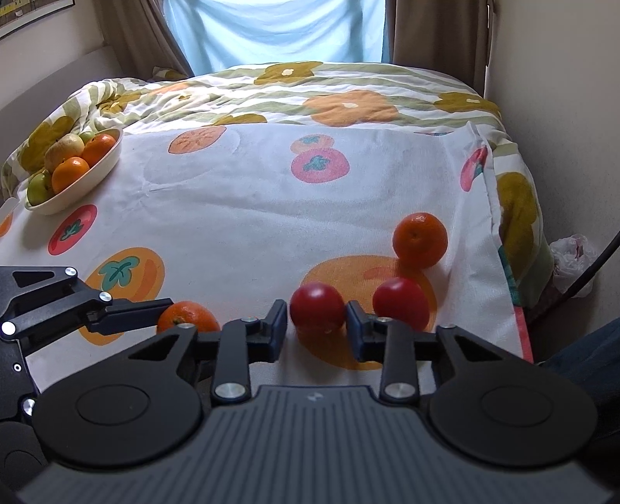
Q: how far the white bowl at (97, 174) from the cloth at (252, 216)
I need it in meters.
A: 0.246 metres
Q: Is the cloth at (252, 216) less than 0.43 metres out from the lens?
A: yes
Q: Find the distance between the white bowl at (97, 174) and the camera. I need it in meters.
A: 0.292 metres
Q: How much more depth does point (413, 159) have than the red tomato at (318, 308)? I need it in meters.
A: 0.140 metres
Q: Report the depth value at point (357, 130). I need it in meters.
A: 0.330 metres
